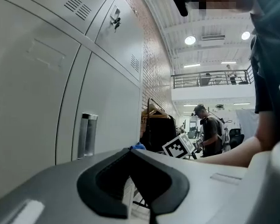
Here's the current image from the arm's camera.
1. How much is the distance from the upright metal handle seen at column 87, row 135 to the spot at pixel column 186, row 42?
17.7 feet.
2. At what distance from the camera does the upright metal handle seen at column 87, row 135 appear?
0.6 feet.
3. What's the z-distance of the spot at pixel column 180, row 88 from the camera?
14.5 feet.
4. what depth is the spot at pixel column 140, row 63 at
1.4 feet.
5. Give the 3D distance separating the spot at pixel column 140, row 63 and the spot at pixel column 115, row 126.
1.1 feet.
6. is the spot at pixel column 64, row 92 nearer to camera compared to the spot at pixel column 192, row 77
Yes.
